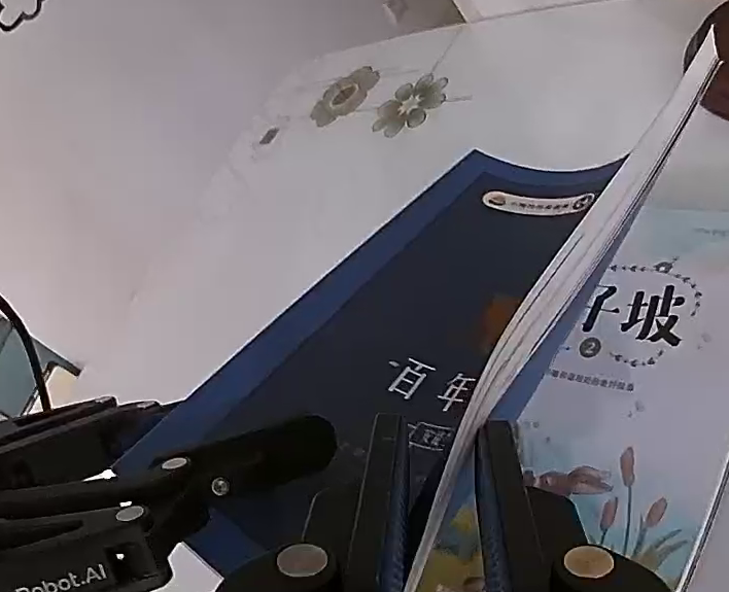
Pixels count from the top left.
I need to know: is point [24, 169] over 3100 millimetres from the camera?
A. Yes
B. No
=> B.
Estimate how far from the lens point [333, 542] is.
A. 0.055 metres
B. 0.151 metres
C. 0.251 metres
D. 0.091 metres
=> D.
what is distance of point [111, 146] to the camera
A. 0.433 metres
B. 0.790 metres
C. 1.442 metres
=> C.
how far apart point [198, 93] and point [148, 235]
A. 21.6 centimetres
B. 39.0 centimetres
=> B.
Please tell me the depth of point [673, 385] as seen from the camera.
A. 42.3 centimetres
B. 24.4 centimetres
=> B.
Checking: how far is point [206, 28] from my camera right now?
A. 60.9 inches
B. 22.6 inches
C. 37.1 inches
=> A.
